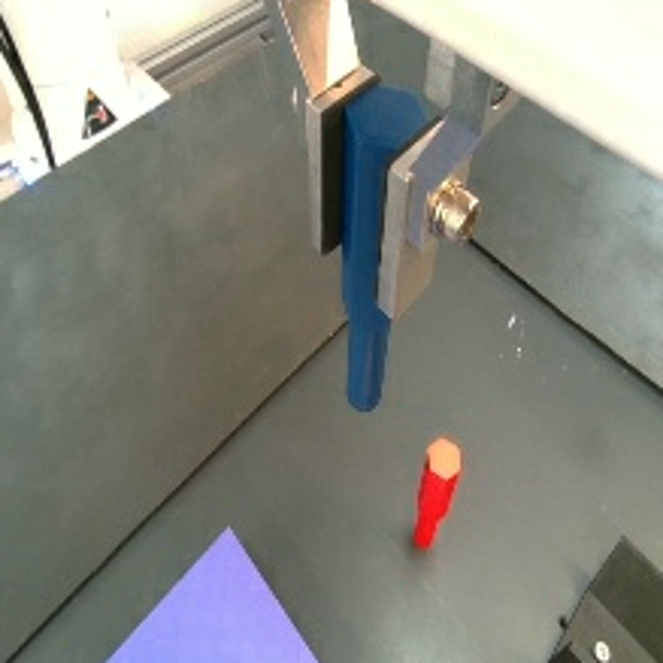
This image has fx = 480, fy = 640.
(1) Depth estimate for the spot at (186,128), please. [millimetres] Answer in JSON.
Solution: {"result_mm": 401}
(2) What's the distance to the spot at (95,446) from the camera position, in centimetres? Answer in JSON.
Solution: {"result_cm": 36.3}
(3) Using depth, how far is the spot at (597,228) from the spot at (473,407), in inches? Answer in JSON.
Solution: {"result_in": 7.2}
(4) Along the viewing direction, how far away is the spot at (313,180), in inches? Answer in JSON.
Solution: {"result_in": 5.8}
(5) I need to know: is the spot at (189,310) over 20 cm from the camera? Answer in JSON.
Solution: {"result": true}
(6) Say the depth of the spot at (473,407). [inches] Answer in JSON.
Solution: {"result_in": 17.1}
